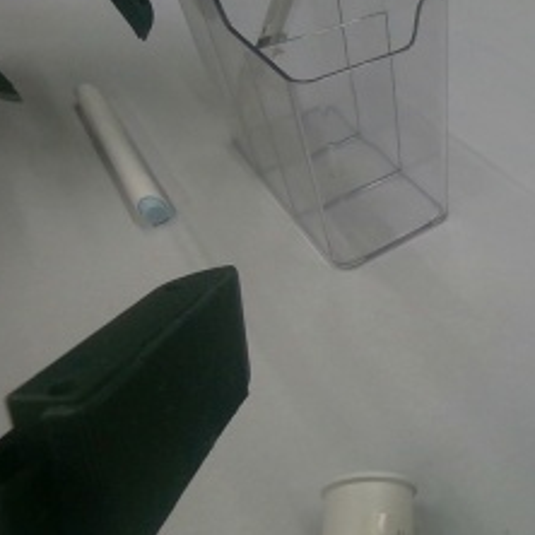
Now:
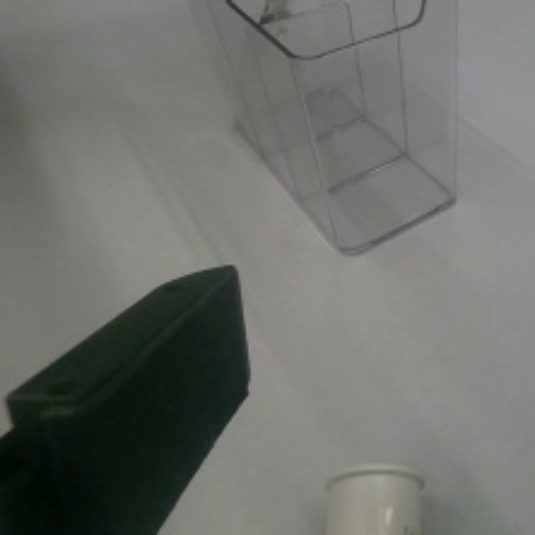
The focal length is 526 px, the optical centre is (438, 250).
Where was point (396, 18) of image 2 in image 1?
[389, 42]
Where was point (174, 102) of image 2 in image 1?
[173, 119]
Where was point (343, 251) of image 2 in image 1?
[338, 266]
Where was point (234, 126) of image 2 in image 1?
[232, 143]
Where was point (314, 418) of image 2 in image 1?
[309, 427]
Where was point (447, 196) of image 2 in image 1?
[439, 211]
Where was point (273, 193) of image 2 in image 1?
[270, 209]
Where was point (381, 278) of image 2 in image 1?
[375, 291]
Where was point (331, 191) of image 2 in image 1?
[326, 207]
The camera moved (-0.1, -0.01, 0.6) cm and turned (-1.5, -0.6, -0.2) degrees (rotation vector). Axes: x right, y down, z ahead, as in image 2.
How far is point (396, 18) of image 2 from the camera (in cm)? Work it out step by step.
In image 1: (389, 42)
Lens distortion: small
With the camera's turn undone = (389, 42) rotated by (1.5, 0.6, 0.2) degrees = (395, 26)
Parallax in y = 26 - 18 = 8 px, too small to triangulate
Depth by eye ≈ 20.3 cm
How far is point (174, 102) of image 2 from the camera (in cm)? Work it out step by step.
In image 1: (173, 119)
Lens distortion: small
With the camera's turn undone = (173, 119) rotated by (1.5, 0.6, 0.2) degrees = (179, 104)
Parallax in x = 179 - 174 = 5 px, too small to triangulate
Depth by eye ≈ 29.9 cm
